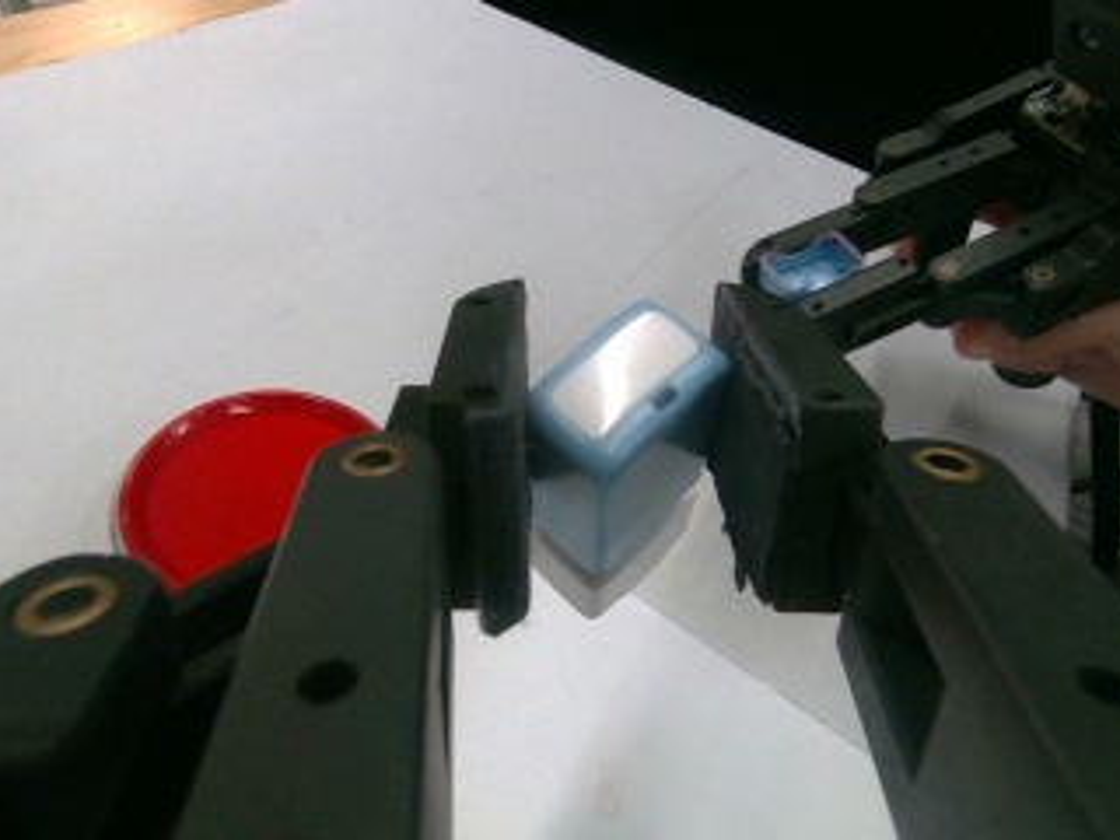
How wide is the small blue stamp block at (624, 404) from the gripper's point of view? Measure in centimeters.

3.5 cm

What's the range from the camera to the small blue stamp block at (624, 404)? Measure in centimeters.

9.4 cm

